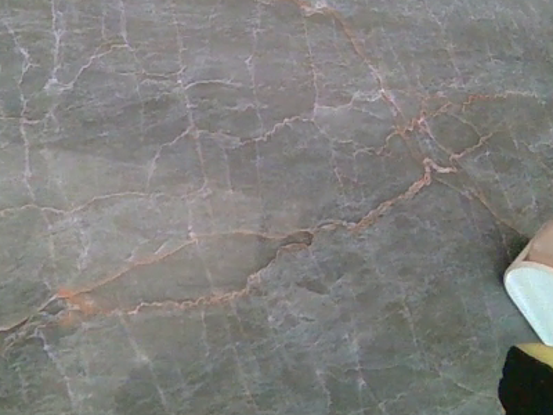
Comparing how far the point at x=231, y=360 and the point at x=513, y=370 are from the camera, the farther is the point at x=231, y=360.
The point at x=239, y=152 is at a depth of 15.8 centimetres.
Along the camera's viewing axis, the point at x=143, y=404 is 13.3 centimetres out.
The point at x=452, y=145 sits 19.8 centimetres from the camera.
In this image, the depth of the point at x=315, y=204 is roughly 16.7 centimetres.
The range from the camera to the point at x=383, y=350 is 16.7 centimetres.
